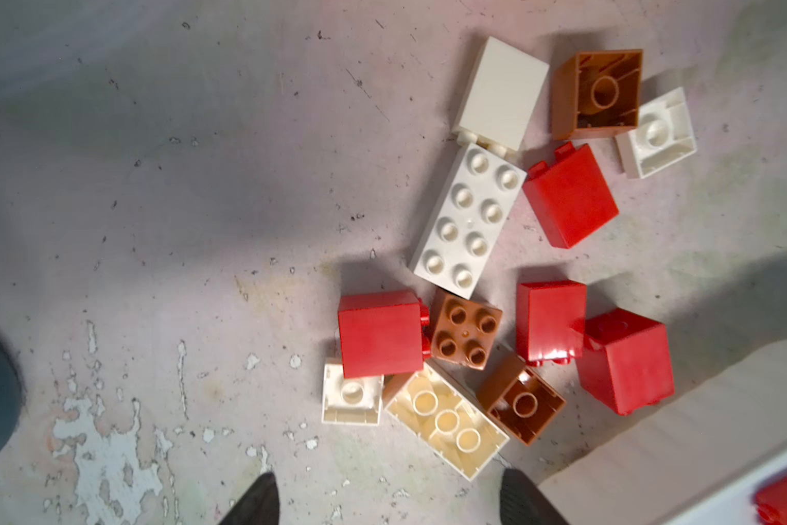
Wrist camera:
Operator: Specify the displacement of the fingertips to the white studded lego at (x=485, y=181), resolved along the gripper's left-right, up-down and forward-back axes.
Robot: 46 mm to the right, 52 mm up and 106 mm forward from the fingertips.
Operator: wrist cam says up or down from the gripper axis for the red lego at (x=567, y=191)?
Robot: Up in the wrist-cam view.
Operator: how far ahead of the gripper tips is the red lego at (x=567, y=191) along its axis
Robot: Around 111 mm to go.
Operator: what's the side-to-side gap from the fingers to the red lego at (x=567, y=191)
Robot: I'd say 89 mm to the right.
